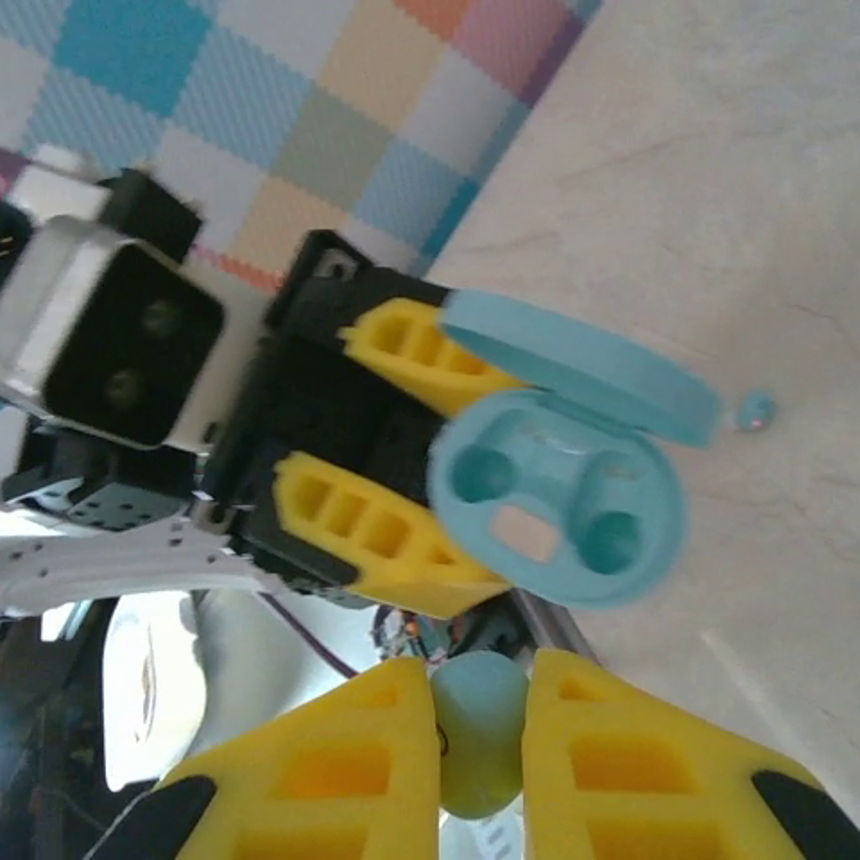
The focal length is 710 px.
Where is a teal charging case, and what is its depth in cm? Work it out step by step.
Position in the image: (554, 488)
Endpoints: (448, 426), (684, 493)
Apparent span = √((684 − 448)² + (493 − 426)²) = 245 px
Actual span ≈ 5.5 cm
Distance from the camera = focal length × actual span / apparent span = 710 × 5.5 / 245 = 15.9 cm
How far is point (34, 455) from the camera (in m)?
0.31
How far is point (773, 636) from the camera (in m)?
0.35
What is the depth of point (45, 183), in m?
0.17
